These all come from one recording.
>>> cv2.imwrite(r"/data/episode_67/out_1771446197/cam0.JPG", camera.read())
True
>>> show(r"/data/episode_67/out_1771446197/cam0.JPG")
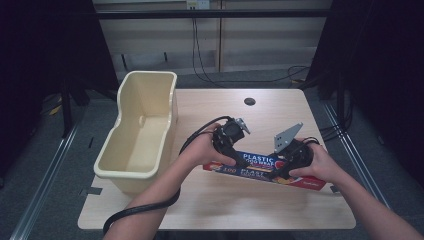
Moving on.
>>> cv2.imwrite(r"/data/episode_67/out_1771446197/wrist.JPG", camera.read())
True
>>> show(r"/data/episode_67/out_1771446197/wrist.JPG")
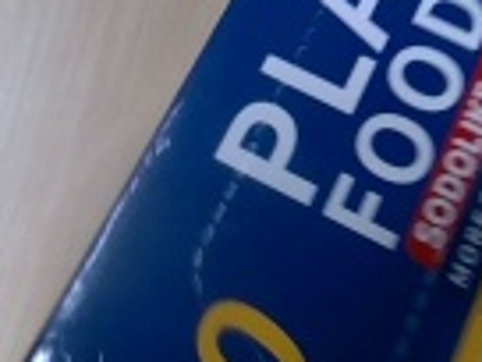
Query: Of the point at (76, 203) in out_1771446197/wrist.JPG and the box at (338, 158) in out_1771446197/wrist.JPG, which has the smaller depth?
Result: box at (338, 158) in out_1771446197/wrist.JPG
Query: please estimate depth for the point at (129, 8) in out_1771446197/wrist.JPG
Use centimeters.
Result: 23
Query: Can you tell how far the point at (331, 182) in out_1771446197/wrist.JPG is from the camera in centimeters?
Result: 10
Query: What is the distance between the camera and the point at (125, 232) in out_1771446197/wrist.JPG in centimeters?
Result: 10
